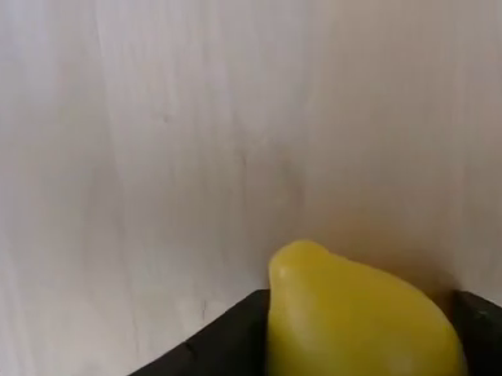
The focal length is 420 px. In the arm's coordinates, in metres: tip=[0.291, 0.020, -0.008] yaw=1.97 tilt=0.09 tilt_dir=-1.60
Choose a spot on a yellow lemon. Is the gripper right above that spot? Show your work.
Yellow lemon: at (366, 355)
Going straight down, the gripper lands at: (350, 309)
Error right in the image ≈ 0.003 m
Error up in the image ≈ 0.005 m (measured in the arm's xy plane; from this camera angle, the point appears below the landing spot)
Image right, in the arm's axes = (cos(yaw), sin(yaw)) = (cos(1.97), sin(1.97)) = (-0.389, 0.921)
Image up, in the arm's axes = (-sin(yaw), cos(yaw)) = (-0.921, -0.389)
Move = error right × image right + error up × image up = 0.003 × (-0.389, 0.921) + 0.005 × (-0.921, -0.389) = (-0.006, 0.001) m
Goal = tip + move = (0.291, 0.020) + (-0.006, 0.001) = (0.285, 0.021) m
Length of the move = √((-0.006)² + 0.001²) = 0.006 m
Lined up (within 0.02 m)? 0.006 < 0.02, so yes
